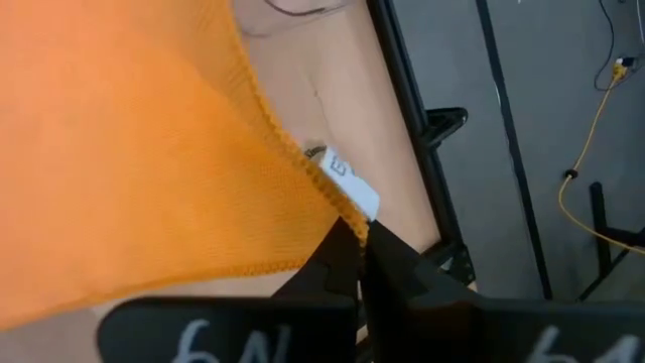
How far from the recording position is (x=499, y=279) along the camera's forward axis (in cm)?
187.9

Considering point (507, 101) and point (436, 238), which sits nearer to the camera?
point (436, 238)

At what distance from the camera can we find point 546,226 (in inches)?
79.18

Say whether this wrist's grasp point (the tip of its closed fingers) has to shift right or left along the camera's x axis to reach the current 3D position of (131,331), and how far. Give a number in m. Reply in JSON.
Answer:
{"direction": "left", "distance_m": 0.031}

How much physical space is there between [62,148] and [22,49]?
7.0 centimetres

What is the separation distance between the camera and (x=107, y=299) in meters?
0.264

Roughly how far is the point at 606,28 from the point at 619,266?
1.738 meters

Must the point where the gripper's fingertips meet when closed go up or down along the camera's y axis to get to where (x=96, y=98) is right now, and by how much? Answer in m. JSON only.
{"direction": "up", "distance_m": 0.079}

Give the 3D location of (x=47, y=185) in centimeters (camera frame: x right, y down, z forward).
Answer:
(-19.7, 0.1, 23.4)

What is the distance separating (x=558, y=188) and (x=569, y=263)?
58.0 cm

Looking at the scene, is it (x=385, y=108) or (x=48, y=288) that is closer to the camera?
(x=48, y=288)

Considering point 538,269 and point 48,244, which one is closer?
point 48,244

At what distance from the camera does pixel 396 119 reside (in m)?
0.405

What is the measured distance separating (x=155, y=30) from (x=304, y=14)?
0.519ft

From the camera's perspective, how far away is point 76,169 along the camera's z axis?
23.8 cm

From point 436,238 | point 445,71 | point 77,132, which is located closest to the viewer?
point 77,132

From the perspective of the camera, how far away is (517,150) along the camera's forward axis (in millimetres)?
1789

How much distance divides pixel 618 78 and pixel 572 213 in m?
0.940

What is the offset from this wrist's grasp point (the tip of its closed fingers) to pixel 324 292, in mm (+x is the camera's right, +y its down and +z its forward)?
(-10, 2, -47)

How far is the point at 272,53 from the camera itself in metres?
0.329

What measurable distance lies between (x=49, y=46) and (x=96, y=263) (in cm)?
15.8

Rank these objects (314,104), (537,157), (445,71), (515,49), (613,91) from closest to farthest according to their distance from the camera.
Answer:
1. (314,104)
2. (445,71)
3. (515,49)
4. (537,157)
5. (613,91)

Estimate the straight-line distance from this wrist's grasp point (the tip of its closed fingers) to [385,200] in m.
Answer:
0.313

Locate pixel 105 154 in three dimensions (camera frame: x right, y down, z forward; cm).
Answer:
(-16.0, -2.1, 24.2)

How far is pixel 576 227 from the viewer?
2164mm

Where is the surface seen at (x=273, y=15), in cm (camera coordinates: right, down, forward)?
(-4.7, -16.6, 32.5)

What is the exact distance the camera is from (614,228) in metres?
2.382
